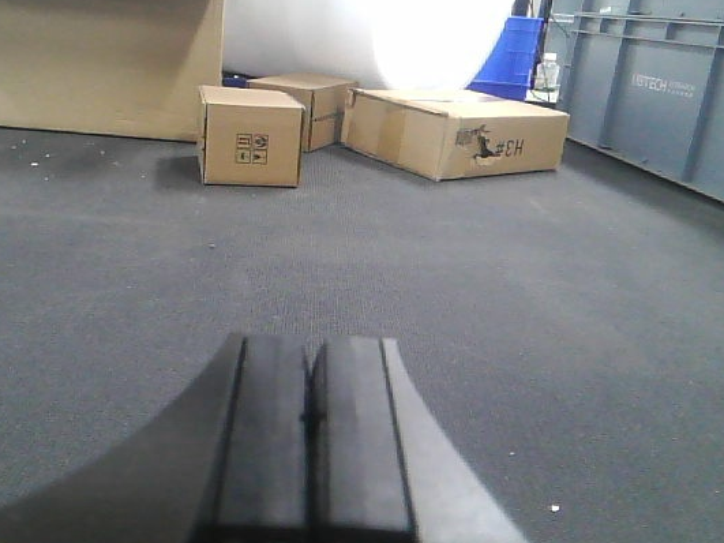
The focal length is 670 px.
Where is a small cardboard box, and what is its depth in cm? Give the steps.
Position in the image: (441, 135)
Opposite edges: (342, 134), (565, 137)
Size in the image = sqrt((565 - 342)^2 + (137 - 134)^2) = 223 px
True size ≈ 32.1 cm
Distance from the camera = focal length * true size / size in the image = 670 * 32.1 / 223 = 96.4 cm
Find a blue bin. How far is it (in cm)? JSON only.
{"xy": [505, 77], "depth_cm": 156.0}
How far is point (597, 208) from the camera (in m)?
0.83
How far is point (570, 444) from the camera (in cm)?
36.7
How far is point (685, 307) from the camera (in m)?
0.56
